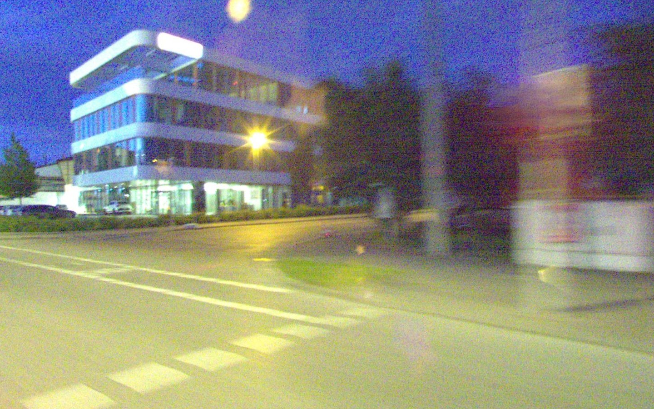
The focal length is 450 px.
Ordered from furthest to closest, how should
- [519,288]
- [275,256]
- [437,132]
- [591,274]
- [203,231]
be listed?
1. [203,231]
2. [275,256]
3. [437,132]
4. [591,274]
5. [519,288]

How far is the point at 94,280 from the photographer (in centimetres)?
1213

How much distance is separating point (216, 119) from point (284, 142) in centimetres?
968

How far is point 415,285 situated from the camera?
9544 mm

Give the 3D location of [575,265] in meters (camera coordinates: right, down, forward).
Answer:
(5.39, 1.28, 10.14)

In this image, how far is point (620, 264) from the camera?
9628 millimetres

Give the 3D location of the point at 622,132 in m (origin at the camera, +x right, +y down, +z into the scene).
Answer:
(6.63, -1.59, 10.54)

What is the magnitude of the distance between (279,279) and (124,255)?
37.6 ft

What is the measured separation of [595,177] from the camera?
1271 centimetres

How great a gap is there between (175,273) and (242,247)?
24.1 ft

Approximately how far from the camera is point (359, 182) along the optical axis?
52.9 ft

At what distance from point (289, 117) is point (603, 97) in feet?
133

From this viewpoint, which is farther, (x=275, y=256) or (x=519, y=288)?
(x=275, y=256)

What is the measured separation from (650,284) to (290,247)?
13.9 metres

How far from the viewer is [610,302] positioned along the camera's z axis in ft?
25.0

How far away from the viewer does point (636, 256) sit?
9.46 meters

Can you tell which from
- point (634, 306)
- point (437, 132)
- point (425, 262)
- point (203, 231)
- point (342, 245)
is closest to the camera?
point (634, 306)

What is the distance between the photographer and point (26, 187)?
149 ft

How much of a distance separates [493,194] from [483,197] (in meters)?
0.35

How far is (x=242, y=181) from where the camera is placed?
44903mm

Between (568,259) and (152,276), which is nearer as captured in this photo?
(568,259)

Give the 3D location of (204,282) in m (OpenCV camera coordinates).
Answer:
(-3.14, 1.93, 11.47)

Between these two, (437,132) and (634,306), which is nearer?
(634,306)
